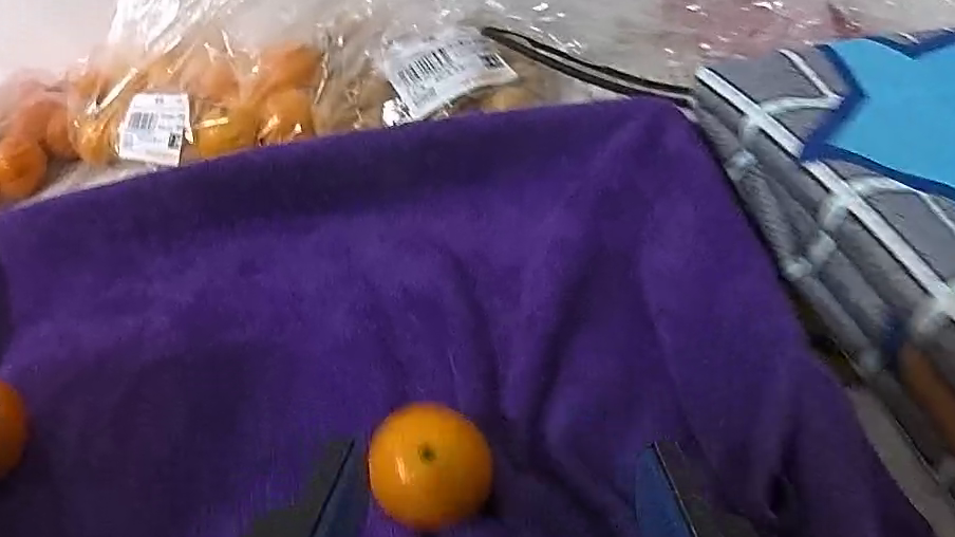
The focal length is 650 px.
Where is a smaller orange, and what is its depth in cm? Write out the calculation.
Position in the image: (430, 465)
Edges: (408, 406), (450, 525)
Span in pixels = sqrt((450 - 408)^2 + (525 - 406)^2) = 126 px
True span: about 3.1 cm
Distance from the camera = focal length * true span / span in pixels = 650 * 3.1 / 126 = 16.0 cm
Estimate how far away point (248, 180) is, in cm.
24.7
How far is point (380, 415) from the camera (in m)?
0.19
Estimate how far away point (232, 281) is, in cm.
24.1
